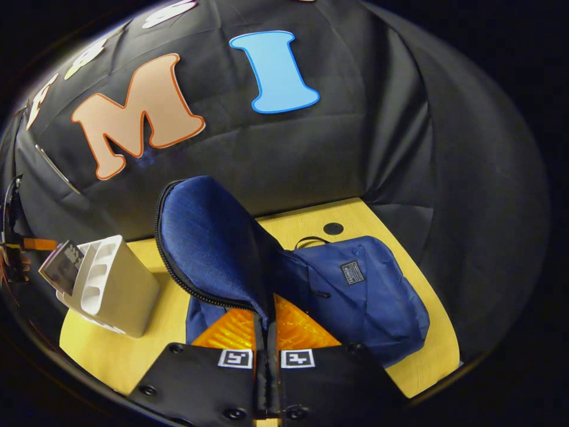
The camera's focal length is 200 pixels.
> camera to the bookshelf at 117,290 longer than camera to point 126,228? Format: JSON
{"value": false}
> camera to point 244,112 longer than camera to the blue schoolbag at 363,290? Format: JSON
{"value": true}
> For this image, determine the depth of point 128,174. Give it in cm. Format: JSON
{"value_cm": 36.5}
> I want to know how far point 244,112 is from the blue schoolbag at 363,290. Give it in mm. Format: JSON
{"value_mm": 452}
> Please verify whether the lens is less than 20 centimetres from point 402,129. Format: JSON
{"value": false}
